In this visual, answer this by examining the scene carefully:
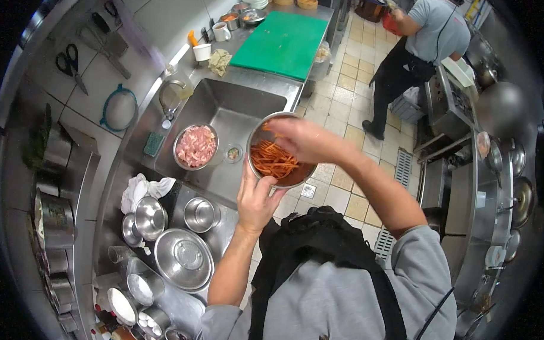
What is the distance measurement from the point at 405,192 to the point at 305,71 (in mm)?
712

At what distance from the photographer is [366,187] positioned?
0.299 meters

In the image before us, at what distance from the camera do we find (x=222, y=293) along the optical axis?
1.052ft

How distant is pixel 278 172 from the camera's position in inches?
17.47

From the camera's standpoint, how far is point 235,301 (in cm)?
32.9

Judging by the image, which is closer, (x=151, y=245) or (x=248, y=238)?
(x=248, y=238)

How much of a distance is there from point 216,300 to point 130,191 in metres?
0.645

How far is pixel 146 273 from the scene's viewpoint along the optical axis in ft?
1.828

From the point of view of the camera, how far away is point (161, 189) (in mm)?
678

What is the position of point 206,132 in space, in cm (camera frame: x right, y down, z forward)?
(-30.7, -17.5, 80.7)

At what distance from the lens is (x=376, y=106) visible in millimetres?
1489

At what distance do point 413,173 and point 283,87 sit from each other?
1.793m

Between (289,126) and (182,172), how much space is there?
2.962ft

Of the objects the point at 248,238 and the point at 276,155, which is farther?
the point at 276,155

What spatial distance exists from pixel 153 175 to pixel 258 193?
0.603 meters

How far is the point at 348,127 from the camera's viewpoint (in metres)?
1.711

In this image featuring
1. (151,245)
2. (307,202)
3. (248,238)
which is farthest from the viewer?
(307,202)

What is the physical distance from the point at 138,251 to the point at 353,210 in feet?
5.254

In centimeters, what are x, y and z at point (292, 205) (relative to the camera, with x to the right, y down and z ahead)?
(18.2, 30.8, 157.8)

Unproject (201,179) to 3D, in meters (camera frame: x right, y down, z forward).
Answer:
(-0.414, 0.060, 1.024)

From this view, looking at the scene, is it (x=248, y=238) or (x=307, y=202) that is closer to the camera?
(x=248, y=238)

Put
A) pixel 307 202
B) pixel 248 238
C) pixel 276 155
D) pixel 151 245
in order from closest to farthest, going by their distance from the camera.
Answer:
pixel 248 238 < pixel 276 155 < pixel 151 245 < pixel 307 202

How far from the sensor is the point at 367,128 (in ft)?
5.448
